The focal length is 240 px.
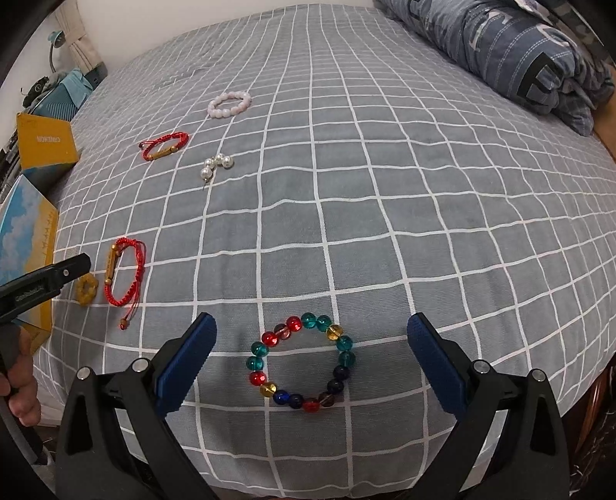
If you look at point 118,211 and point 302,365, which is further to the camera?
point 118,211

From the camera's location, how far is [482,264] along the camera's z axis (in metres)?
0.155

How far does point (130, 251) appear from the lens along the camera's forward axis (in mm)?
176

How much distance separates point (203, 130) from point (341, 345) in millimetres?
289

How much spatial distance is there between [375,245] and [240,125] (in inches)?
8.36

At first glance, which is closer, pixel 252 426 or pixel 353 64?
pixel 252 426

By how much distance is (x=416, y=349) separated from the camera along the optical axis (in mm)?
100

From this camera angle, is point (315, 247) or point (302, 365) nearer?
point (302, 365)

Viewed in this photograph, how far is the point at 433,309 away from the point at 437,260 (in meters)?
0.038

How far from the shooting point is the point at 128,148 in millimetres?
268

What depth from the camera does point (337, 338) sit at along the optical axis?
0.451ft

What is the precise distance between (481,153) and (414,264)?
0.572 feet

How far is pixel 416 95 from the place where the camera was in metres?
0.265

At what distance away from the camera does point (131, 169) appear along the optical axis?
235 millimetres

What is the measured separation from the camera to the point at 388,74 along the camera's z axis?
31.4 cm

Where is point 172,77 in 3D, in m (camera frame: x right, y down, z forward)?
(-0.405, -0.493, 0.443)

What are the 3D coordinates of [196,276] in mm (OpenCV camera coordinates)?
(-89, 19, 162)
